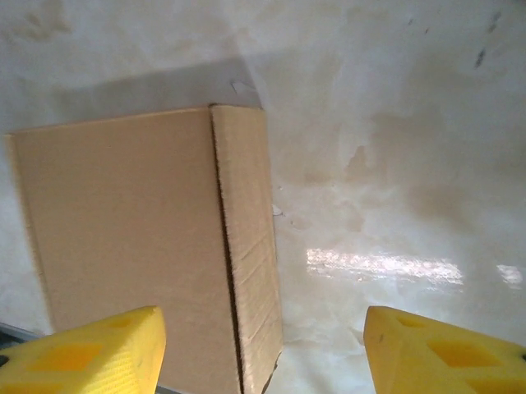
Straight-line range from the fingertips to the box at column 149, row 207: 3.7 in.
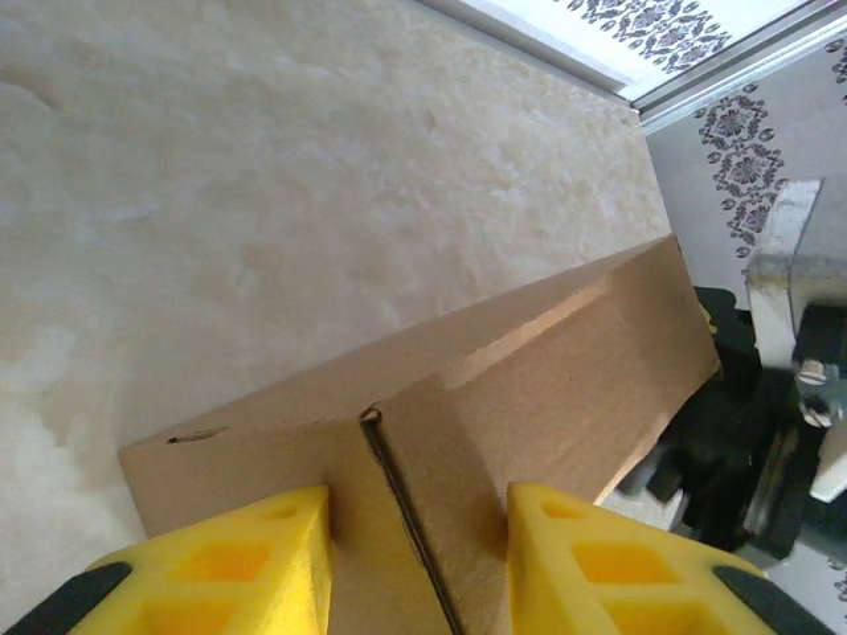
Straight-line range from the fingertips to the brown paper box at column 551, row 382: 1.8 in.
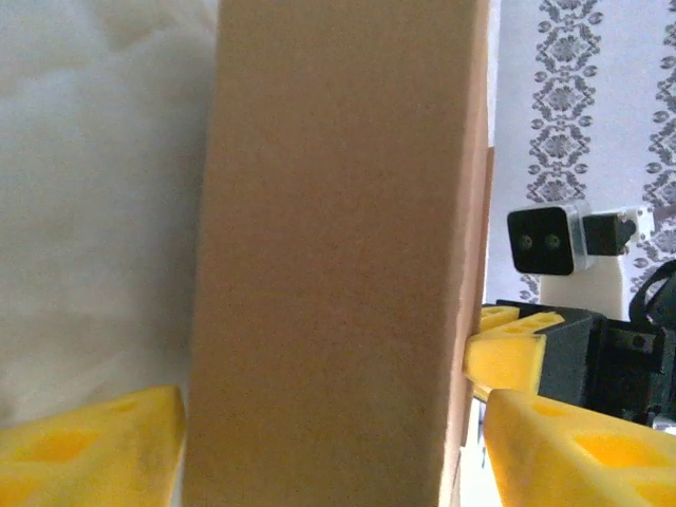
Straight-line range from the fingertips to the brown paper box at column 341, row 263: 1.6 in.
